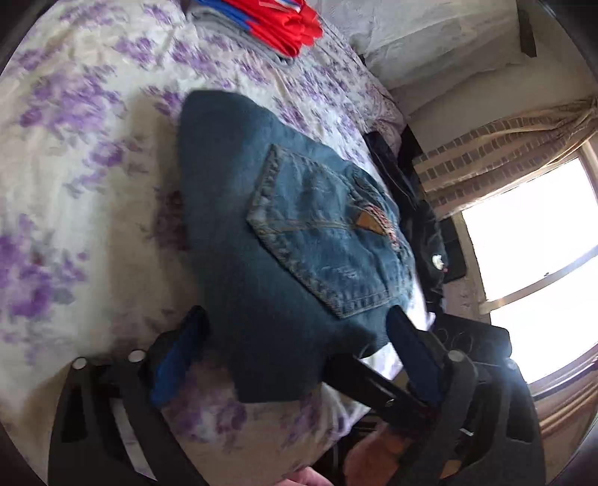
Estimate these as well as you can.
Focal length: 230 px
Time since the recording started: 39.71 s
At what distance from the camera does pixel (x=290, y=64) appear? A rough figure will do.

13 in

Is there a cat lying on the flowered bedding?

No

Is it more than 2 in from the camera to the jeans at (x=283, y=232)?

yes

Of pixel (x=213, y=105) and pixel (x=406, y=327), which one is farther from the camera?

pixel (x=213, y=105)

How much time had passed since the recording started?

39.71 s

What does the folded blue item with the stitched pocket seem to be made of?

Denim

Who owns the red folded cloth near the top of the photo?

Can't tell from the photo

